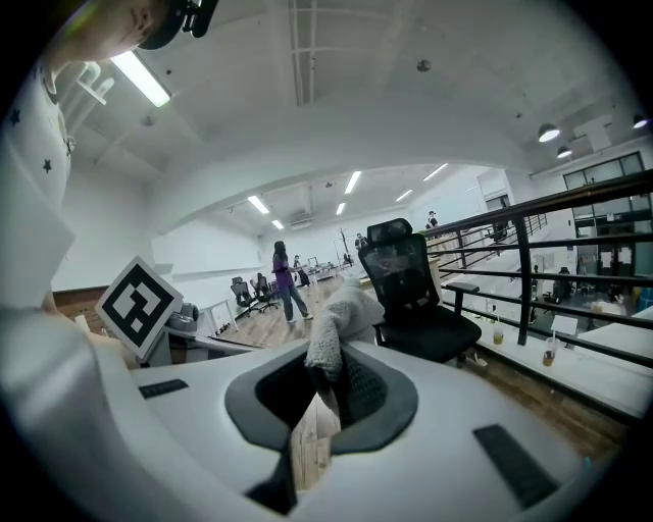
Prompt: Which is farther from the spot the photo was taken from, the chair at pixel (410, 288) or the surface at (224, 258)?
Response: the surface at (224, 258)

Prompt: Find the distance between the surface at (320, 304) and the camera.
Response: 3.54 metres

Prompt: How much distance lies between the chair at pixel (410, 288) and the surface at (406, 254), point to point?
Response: 0.24 metres

